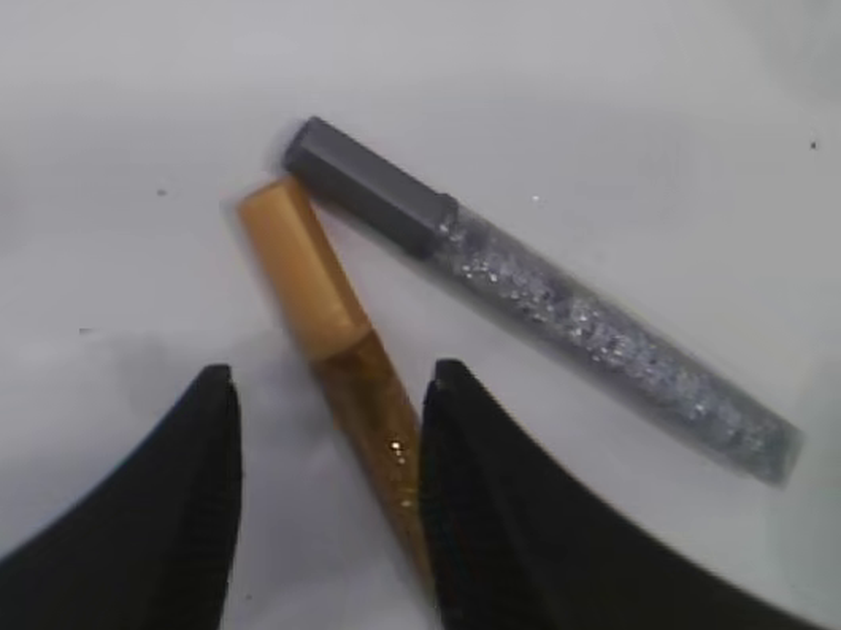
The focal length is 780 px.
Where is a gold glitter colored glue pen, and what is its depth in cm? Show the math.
Location: (367, 395)
Edge pixels: (327, 398), (391, 366)
Span in pixels = √((391 − 327)² + (398 − 366)²) = 72 px
Actual span ≈ 1.3 cm
Depth = focal length × actual span / span in pixels = 780 × 1.3 / 72 = 14.1 cm
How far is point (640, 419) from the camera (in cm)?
17.2
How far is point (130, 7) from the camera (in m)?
0.142
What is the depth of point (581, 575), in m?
0.067
